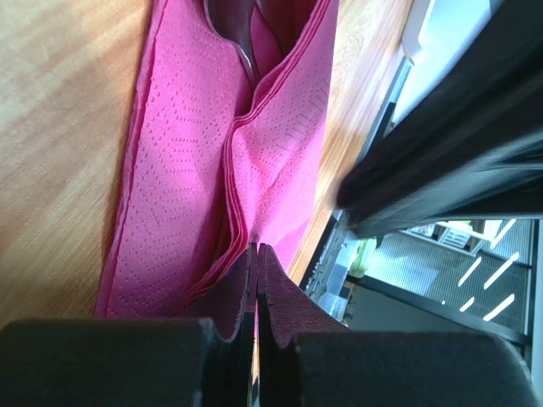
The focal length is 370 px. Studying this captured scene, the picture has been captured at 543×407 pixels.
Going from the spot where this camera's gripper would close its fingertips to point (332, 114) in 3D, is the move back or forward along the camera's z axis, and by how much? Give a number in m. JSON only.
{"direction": "forward", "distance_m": 0.073}

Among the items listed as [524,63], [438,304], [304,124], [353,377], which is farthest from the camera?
[438,304]

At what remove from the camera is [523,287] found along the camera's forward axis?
12.957 ft

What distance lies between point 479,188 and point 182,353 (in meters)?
0.093

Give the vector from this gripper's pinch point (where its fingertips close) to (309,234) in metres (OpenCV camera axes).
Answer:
(0.035, 0.004, 0.139)

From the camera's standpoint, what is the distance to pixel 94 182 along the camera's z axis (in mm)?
64

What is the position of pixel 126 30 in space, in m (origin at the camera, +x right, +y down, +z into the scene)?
(-0.024, -0.029, 0.060)

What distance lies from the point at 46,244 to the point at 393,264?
4.499 m

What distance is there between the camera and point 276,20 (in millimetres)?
107

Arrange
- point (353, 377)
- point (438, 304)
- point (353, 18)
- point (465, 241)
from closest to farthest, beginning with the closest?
point (353, 377)
point (353, 18)
point (438, 304)
point (465, 241)

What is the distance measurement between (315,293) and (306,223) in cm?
25.4

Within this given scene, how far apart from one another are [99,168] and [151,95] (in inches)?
0.68

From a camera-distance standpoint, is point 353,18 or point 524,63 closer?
point 524,63

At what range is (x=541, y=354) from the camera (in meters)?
3.397

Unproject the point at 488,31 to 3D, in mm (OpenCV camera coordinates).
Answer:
(50, -40, 87)

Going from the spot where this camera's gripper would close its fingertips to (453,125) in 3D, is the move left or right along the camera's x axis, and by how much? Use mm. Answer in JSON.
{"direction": "right", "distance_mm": 49}

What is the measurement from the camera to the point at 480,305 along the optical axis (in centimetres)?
390.9

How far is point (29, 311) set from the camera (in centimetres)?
6.0

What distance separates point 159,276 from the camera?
0.092m

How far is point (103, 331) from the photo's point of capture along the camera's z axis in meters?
0.032

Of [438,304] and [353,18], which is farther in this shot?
[438,304]

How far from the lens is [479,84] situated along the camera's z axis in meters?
0.085

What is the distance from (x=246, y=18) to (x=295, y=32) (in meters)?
0.028

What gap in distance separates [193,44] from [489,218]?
0.093 metres

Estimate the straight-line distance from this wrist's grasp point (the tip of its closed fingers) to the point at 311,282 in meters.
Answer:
0.241

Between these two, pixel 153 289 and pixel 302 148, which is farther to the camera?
pixel 302 148

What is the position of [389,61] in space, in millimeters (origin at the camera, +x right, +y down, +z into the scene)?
(126, -152, 399)
